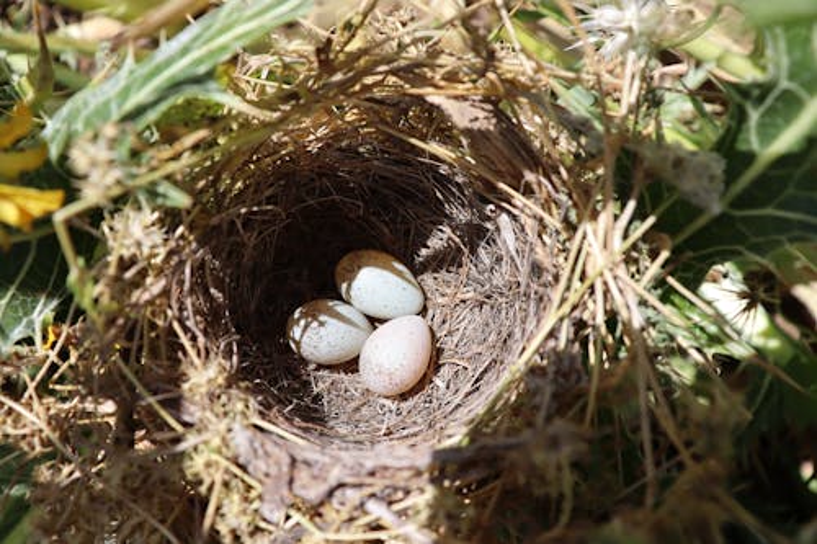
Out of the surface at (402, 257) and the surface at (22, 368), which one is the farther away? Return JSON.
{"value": "surface at (402, 257)"}
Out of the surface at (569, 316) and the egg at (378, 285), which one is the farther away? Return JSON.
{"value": "egg at (378, 285)"}
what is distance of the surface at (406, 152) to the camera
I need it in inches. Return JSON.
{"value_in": 10.2}
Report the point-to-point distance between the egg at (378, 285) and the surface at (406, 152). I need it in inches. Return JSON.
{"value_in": 1.2}
